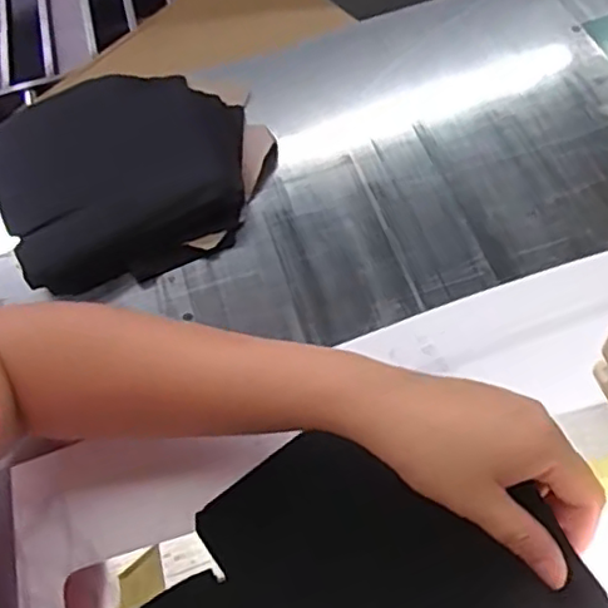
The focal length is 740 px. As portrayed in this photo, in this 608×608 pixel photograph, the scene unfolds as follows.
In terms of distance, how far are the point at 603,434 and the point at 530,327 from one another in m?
0.074

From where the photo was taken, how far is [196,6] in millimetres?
876

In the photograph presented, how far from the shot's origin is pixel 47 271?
50.1 centimetres

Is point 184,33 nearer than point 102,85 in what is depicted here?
No

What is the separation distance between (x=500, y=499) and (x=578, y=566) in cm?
4.9

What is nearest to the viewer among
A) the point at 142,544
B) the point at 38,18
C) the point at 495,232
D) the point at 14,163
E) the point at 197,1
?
the point at 142,544

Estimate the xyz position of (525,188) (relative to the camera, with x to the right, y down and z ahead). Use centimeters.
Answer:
(15.0, -7.8, 50.3)

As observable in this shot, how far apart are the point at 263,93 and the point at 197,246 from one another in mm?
157

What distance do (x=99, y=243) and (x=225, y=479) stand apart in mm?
194

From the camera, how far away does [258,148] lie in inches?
21.16

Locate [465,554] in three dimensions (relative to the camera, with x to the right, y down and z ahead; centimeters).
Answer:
(8.2, 12.8, 37.8)

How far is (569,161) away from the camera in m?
0.509

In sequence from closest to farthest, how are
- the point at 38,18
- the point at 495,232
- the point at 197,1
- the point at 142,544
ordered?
the point at 142,544 → the point at 495,232 → the point at 197,1 → the point at 38,18

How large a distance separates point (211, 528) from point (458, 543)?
5.19 inches

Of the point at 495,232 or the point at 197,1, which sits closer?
the point at 495,232

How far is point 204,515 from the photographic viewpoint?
0.407 meters

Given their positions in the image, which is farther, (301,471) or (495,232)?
(495,232)

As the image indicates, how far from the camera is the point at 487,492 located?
34.1 cm

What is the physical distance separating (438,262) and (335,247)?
7.0cm

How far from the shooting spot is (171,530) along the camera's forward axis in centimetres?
40.3

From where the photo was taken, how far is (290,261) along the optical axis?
1.642ft

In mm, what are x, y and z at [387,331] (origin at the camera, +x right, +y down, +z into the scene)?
(52, 17, 458)

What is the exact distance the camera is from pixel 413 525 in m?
0.391
